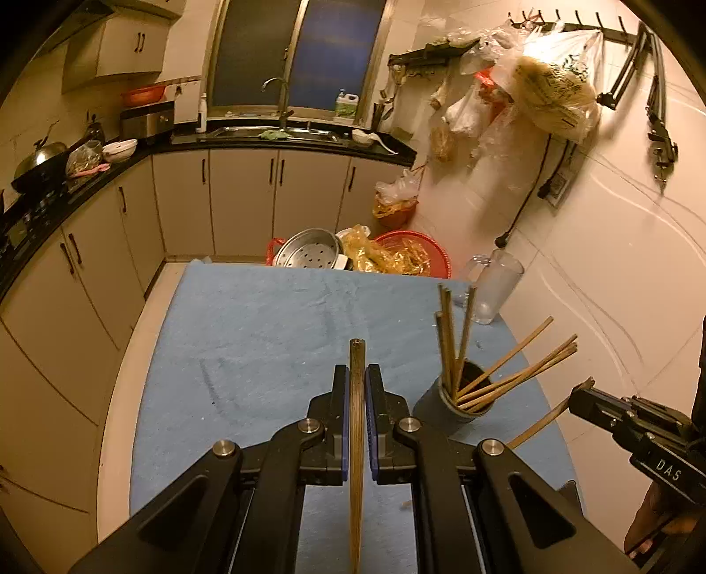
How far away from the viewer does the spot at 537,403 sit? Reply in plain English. It's 416 mm away.
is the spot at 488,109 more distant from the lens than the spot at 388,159 no
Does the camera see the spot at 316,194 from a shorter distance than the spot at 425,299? no
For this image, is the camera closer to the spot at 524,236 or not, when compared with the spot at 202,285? no
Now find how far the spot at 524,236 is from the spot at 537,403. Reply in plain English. roughly 453 mm
